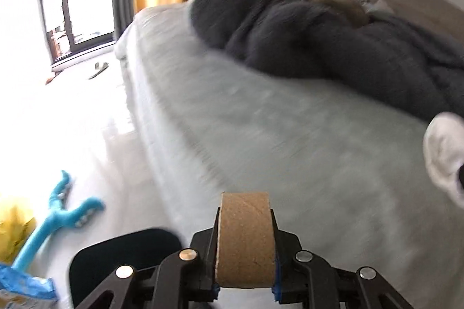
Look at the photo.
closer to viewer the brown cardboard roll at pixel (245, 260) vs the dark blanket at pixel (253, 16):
brown cardboard roll
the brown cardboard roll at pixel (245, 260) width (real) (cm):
2.1
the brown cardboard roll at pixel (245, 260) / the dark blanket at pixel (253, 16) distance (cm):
33.4
